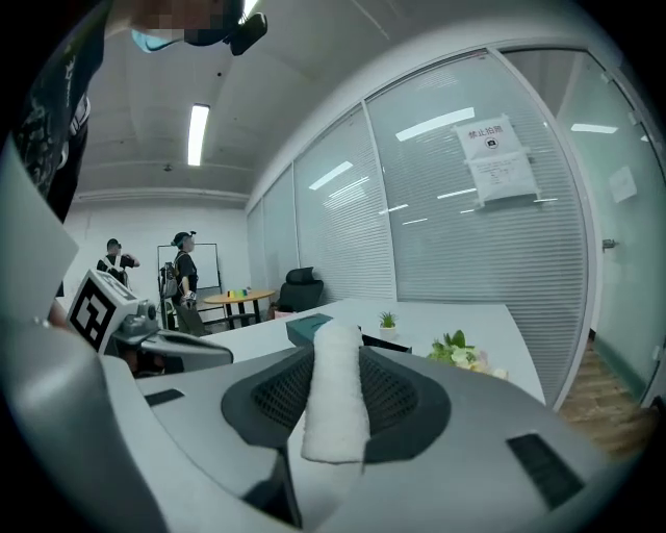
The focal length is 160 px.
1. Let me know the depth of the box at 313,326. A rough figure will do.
about 20 in
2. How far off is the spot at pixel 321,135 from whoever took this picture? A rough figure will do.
about 54 in
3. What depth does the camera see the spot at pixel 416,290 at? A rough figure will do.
about 35 in
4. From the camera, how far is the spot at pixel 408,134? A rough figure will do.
about 31 in
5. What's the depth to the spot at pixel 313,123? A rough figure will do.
about 57 in
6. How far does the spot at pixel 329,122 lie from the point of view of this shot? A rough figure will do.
about 49 in
